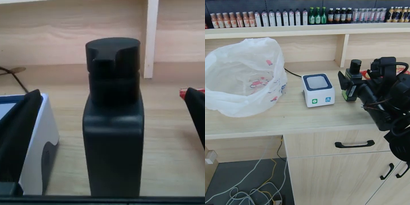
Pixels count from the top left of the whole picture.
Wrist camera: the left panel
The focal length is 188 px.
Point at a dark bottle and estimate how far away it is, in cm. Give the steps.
Location: (113, 142)
Edge pixels: (83, 116), (143, 116)
Apparent span = 143 - 83 = 60 px
Actual span ~ 3.1 cm
Depth = focal length * actual span / apparent span = 188 * 3.1 / 60 = 9.7 cm
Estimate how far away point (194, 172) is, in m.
0.191
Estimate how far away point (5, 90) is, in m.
0.385
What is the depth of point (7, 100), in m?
0.198
